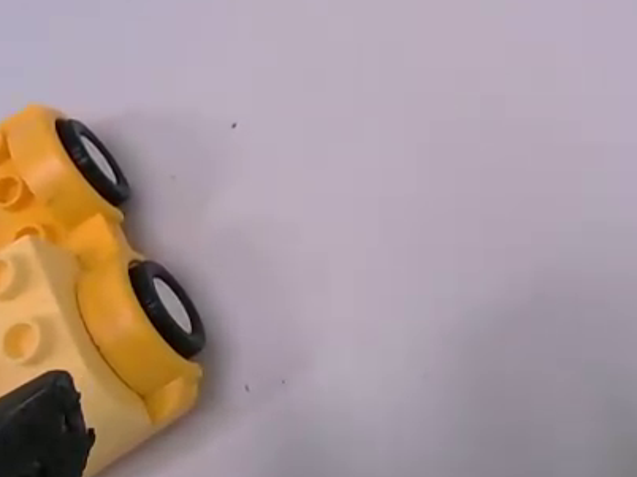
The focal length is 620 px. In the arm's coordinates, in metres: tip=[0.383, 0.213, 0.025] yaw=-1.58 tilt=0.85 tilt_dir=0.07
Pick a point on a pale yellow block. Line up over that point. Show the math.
Pale yellow block: at (3, 325)
Spot straight below the gripper: (410, 415)
Gap right in the image ≈ -0.082 m
Gap up in the image ≈ 0.017 m
Image right, in the arm's axes = (cos(yaw), sin(yaw)) = (cos(-1.58), sin(-1.58)) = (-0.009, -1.000)
Image up, in the arm's axes = (-sin(yaw), cos(yaw)) = (1.000, -0.009)
Move = gap right · image right + gap up · image up = -0.082 · (-0.009, -1.000) + 0.017 · (1.000, -0.009) = (0.018, 0.082) m
New position = tip + move = (0.383, 0.213) + (0.018, 0.082) = (0.401, 0.295) m
Distance to move = √(0.018² + 0.082²) = 0.084 m
Lined up before the move (within 0.02 m)? 0.084 ≥ 0.02, so no
